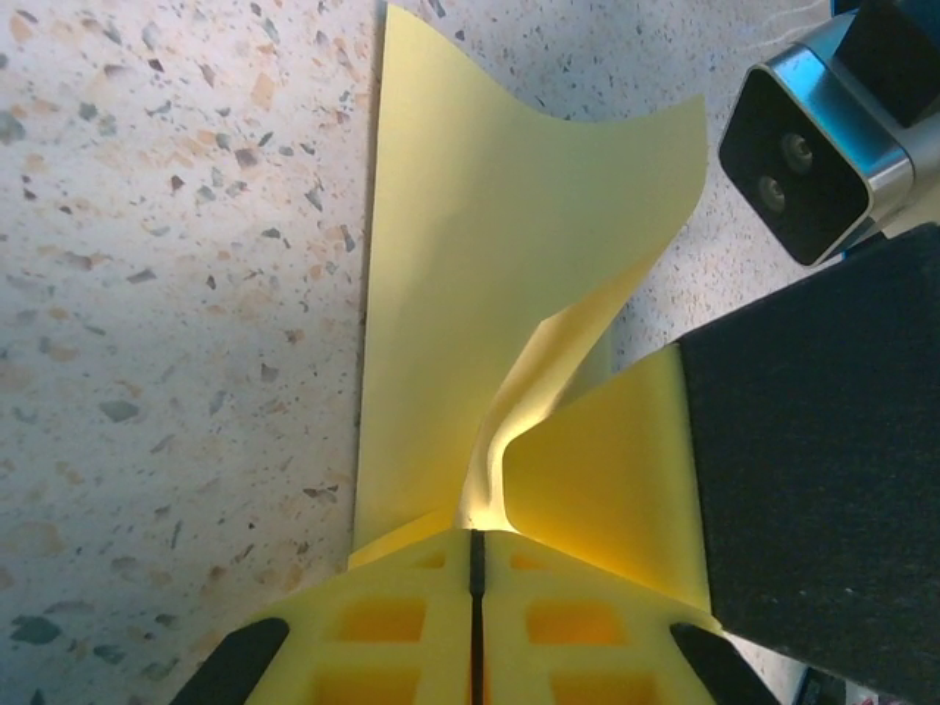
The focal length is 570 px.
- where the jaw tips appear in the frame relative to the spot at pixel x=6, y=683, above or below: above
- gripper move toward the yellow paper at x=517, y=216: right by 9 mm; up by 39 mm; forward by 70 mm
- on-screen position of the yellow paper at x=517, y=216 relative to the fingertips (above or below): above
